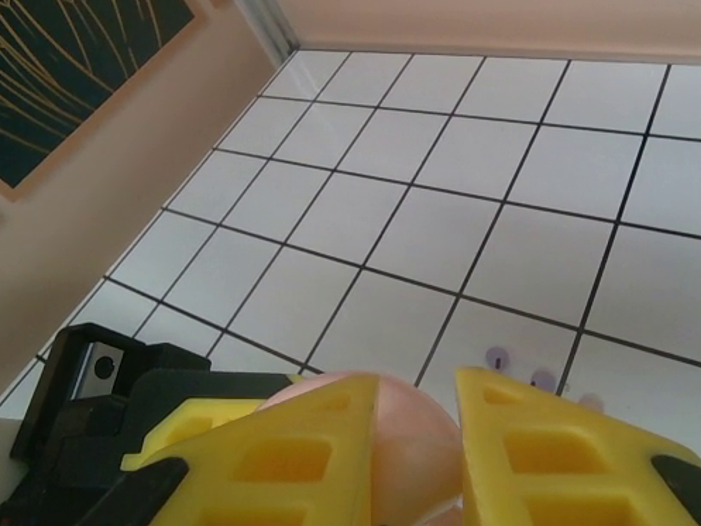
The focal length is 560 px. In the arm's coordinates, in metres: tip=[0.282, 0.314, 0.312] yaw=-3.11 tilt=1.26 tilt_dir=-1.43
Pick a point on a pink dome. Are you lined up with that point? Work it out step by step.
Pink dome: at (412, 436)
Going straight down, the gripper lands at: (421, 406)
Offset right in the picture ≈ -0.002 m
Offset up in the picture ≈ -0.004 m
Picture right, in the arm's axes = (cos(yaw), sin(yaw)) = (cos(-3.11), sin(-3.11)) = (-1.000, -0.032)
Picture up, in the arm's axes = (-sin(yaw), cos(yaw)) = (0.032, -1.000)
Move = offset right * picture right + offset up * picture up = -0.002 * (-1.000, -0.032) + (-0.004) * (0.032, -1.000) = (0.002, 0.004) m
Goal = tip + move = (0.282, 0.314) + (0.002, 0.004) = (0.284, 0.318) m
Distance to move = sqrt(0.002^2 + 0.004^2) = 0.004 m
Lined up (within 0.02 m)? 0.004 < 0.02, so yes
